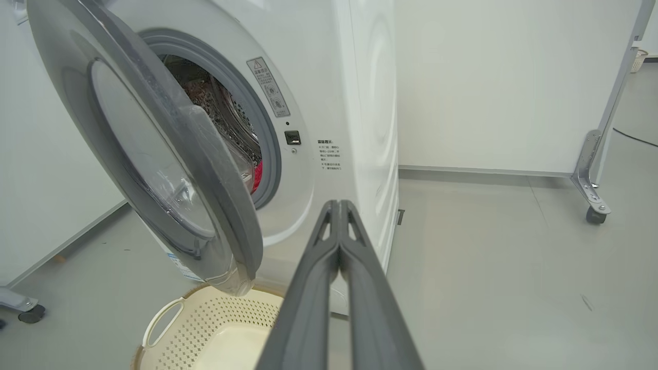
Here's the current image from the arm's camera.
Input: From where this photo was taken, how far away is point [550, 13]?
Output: As far as I can tell, point [550, 13] is 58 centimeters from the camera.
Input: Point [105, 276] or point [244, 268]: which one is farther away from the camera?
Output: Comparing point [244, 268] and point [105, 276], the more distant object is point [105, 276].
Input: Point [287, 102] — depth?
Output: From the lens, point [287, 102] is about 33 centimeters away.
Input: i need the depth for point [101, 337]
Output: Measured from the camera, point [101, 337] is 67 centimeters away.
